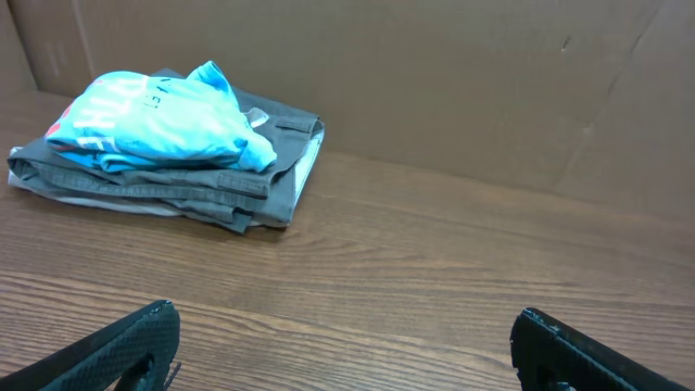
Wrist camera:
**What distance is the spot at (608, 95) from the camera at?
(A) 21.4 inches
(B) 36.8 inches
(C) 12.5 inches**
A

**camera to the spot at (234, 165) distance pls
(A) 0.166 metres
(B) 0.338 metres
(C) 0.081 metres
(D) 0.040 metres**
B

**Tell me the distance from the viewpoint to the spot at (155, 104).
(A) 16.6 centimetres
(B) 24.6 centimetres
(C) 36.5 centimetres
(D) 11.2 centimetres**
C

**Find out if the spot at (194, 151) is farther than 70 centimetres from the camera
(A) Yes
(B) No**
B

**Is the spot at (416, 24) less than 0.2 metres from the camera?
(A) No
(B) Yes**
A

